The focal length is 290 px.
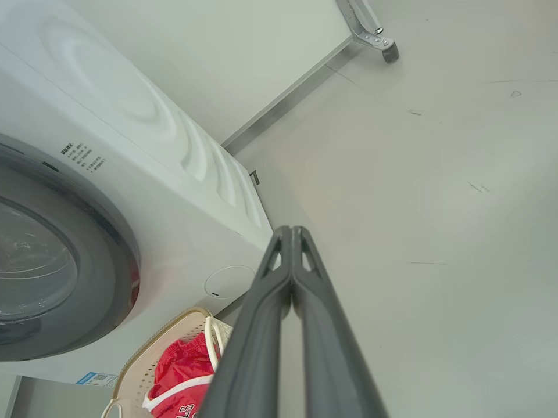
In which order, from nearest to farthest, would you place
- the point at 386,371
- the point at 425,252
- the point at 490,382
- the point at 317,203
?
the point at 490,382 → the point at 386,371 → the point at 425,252 → the point at 317,203

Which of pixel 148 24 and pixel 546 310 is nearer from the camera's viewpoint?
pixel 546 310

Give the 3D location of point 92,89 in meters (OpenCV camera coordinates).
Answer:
(-0.274, -0.175, 0.413)

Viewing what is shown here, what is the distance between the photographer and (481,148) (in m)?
0.526

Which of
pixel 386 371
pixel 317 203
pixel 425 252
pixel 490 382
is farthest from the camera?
pixel 317 203

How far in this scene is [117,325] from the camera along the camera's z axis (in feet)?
1.703

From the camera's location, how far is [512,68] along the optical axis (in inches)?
22.66

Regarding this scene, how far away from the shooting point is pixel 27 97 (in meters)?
0.304

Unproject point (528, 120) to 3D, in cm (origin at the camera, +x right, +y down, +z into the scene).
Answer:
(44.8, -16.0, 50.1)

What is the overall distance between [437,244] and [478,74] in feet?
1.394

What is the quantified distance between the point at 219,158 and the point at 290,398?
1.791ft

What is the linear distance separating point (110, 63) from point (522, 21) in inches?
35.39

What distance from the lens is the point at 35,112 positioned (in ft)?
1.033

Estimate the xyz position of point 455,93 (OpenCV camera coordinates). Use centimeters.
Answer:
(39.5, -25.9, 63.1)

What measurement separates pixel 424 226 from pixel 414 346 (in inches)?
8.00

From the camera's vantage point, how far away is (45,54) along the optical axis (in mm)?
363

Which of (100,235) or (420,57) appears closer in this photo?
(100,235)

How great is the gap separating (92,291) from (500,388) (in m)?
0.593

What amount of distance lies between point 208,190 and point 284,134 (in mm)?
509

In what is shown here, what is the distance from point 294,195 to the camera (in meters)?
0.766

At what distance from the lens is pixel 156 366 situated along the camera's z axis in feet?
1.880

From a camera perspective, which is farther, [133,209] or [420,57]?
[420,57]

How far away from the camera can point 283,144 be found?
0.937 metres
